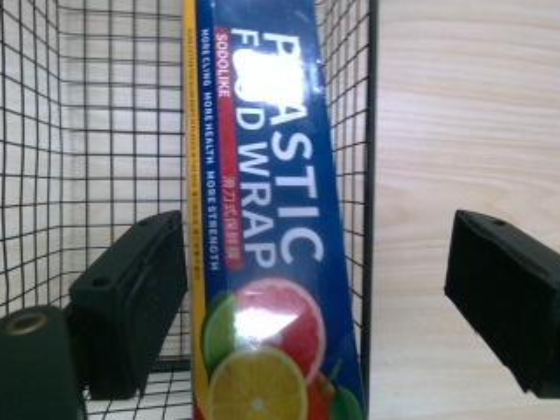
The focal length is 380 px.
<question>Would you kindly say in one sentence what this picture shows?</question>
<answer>It shows a blue box of plastic food wrap in a black wire basket, with a black gripper's fingers in the foreground.</answer>
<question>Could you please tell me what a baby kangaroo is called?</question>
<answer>A baby kangaroo is called a joey.</answer>
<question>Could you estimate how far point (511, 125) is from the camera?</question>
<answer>9.9 inches</answer>
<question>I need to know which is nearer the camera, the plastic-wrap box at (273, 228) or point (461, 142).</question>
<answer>the plastic-wrap box at (273, 228)</answer>
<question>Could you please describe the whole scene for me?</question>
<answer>A long blue box of plastic food wrap, decorated with pictures of citrus fruit, lies in a black wire mesh basket. The basket rests on a pale wood-grain surface. Two black gripper fingers reach in from the left and right sides of the view.</answer>
